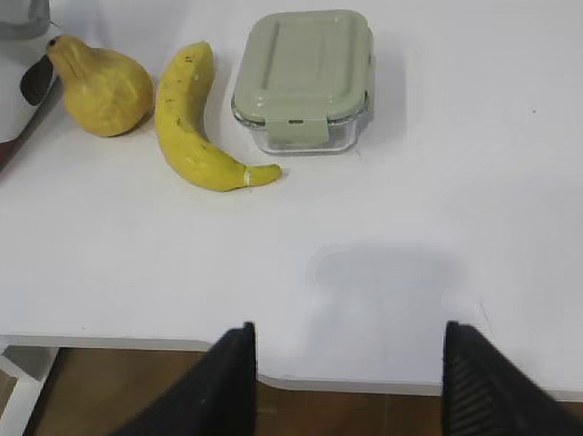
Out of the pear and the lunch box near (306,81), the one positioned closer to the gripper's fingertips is the lunch box.
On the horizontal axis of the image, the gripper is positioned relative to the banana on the right.
